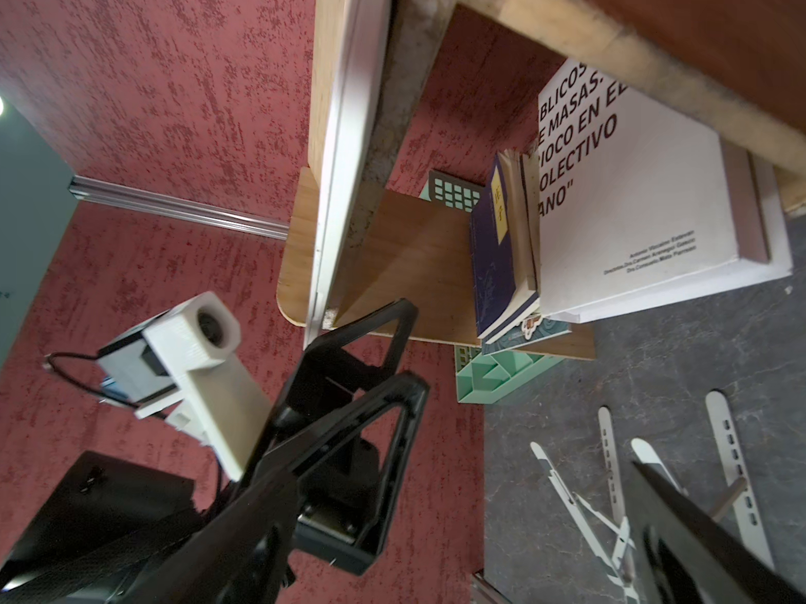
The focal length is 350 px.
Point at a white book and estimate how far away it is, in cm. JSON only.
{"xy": [651, 215], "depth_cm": 20.9}
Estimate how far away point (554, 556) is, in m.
0.59
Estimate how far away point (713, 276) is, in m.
0.20
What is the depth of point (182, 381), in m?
0.17
